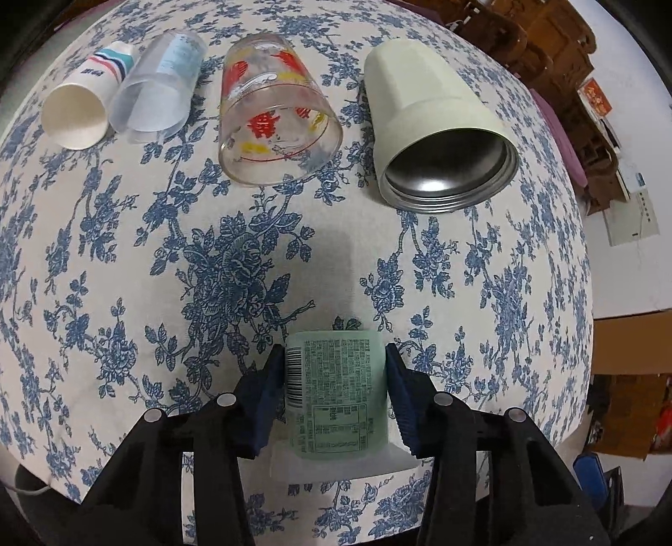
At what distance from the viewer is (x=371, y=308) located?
0.155m

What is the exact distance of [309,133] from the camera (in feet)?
0.482

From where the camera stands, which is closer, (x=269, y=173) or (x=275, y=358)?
(x=275, y=358)

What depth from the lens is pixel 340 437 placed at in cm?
9.3

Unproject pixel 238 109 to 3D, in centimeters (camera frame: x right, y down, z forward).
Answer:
(-4.5, -8.2, 9.4)

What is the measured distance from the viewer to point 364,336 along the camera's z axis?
4.19 inches

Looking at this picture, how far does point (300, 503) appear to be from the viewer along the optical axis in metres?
0.123

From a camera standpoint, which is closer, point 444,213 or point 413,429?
point 413,429

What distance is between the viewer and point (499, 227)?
0.677 ft

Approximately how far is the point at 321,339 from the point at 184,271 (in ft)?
0.282

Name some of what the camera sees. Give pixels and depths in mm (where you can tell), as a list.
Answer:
- clear plastic cup (160, 88)
- cream steel tumbler (433, 122): 97 mm
- pale green plastic cup (336, 391): 98 mm
- paper cup (84, 105)
- flowered tablecloth (210, 273): 130 mm

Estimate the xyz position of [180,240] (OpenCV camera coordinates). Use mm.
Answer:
(-88, -25, 127)

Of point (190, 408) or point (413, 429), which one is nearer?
point (413, 429)

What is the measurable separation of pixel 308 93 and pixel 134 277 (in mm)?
135

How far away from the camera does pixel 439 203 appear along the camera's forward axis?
0.563 ft

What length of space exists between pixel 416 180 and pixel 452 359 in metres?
0.132

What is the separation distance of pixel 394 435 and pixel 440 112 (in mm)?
189

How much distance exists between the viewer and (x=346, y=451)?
92 mm
